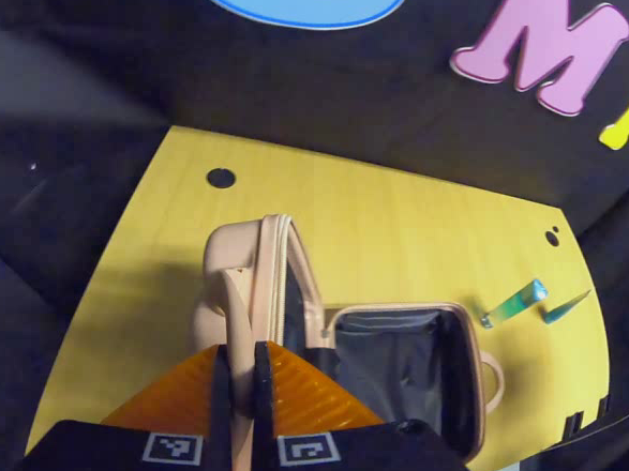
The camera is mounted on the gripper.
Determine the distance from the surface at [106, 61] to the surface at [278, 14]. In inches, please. That's roughly 12.5 inches.
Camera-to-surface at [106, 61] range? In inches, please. I'd estimate 17.1 inches.
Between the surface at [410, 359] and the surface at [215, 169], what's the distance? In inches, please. Roughly 20.8 inches.
